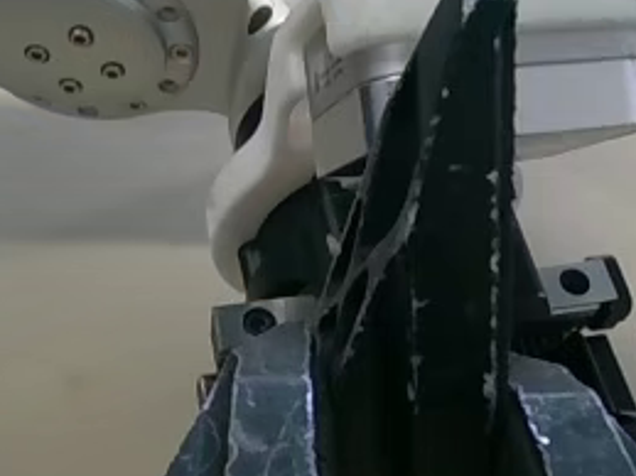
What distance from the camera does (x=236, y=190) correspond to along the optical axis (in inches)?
6.99

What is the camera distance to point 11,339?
8.65 inches

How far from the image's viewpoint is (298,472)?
0.221 ft

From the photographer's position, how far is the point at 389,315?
7.7 cm

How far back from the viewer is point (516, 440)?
0.074 meters

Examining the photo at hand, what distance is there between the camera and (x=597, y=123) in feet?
0.417

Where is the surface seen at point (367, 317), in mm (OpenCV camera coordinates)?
(4, 7, 80)

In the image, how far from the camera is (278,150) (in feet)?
0.541

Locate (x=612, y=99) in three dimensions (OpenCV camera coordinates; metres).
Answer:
(0.039, -0.018, 0.128)

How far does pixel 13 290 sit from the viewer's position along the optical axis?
23.1 cm

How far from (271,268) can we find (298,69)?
3.7 cm

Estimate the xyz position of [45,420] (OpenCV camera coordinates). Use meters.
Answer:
(-0.057, 0.039, 0.203)

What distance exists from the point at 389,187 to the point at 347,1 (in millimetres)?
56

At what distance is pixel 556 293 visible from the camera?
0.521 ft
